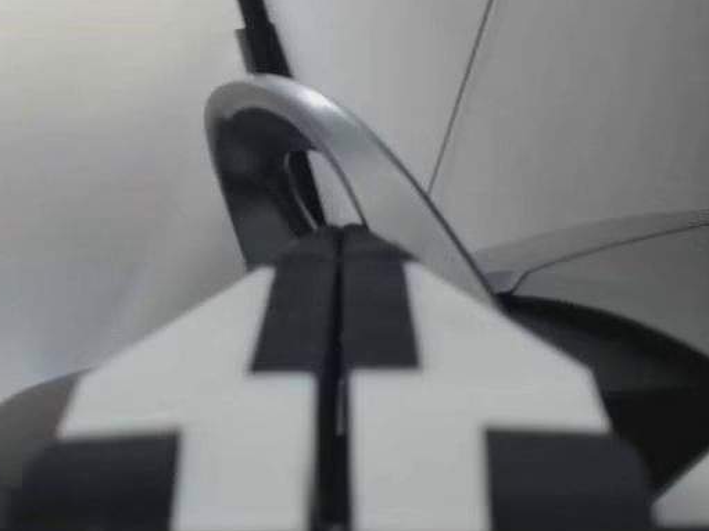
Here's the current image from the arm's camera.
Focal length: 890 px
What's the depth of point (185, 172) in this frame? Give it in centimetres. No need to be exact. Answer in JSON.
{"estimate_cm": 86}
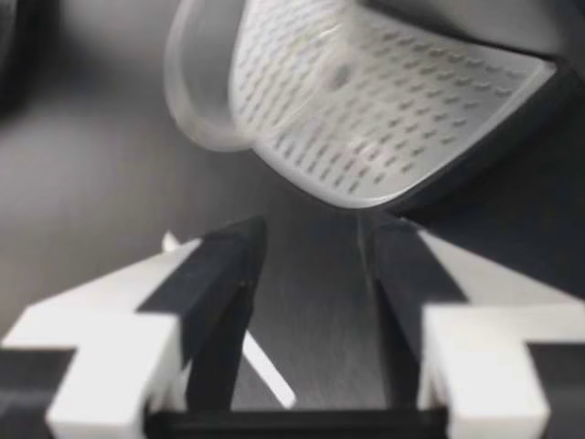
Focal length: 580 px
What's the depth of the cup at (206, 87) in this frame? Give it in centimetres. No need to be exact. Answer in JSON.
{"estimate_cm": 39}
